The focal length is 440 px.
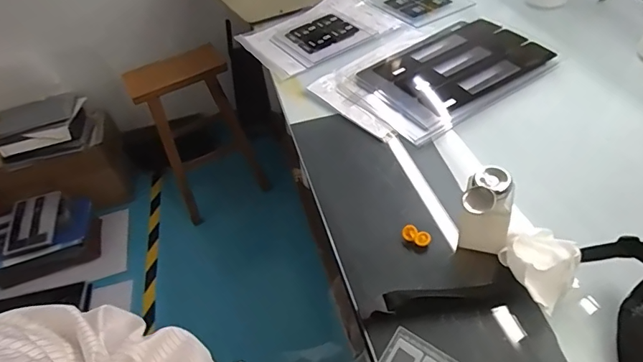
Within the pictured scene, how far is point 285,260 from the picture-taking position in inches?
78.99

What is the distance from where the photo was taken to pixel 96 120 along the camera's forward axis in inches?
77.77

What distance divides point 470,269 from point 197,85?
55.75 inches

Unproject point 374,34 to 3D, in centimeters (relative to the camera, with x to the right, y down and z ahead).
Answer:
(11.6, -32.2, 96.2)

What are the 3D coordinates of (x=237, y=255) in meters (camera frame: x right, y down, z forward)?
(-0.388, 0.342, 2.009)

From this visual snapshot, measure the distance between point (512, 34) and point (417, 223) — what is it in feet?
1.76

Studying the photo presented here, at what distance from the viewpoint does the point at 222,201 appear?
6.211ft

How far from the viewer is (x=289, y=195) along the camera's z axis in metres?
1.90

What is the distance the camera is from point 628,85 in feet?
2.75

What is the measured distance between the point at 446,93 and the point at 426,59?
11.2cm

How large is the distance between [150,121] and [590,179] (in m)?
1.82

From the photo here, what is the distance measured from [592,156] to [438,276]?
469 mm

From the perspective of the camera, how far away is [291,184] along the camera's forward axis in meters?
1.87

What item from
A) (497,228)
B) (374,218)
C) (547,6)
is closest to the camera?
(497,228)

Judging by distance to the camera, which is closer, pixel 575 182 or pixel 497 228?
pixel 497 228

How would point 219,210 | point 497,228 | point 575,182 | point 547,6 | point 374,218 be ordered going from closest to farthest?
point 497,228 < point 374,218 < point 575,182 < point 547,6 < point 219,210

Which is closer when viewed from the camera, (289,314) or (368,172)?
(368,172)

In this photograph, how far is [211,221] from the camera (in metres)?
1.97

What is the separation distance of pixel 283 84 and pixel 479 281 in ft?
1.82

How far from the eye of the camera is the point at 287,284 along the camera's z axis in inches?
79.69

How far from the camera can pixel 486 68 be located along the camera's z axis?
81.8 centimetres

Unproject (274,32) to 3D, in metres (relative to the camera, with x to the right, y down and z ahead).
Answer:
(-0.112, -0.354, 1.043)

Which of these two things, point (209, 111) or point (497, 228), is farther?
point (209, 111)
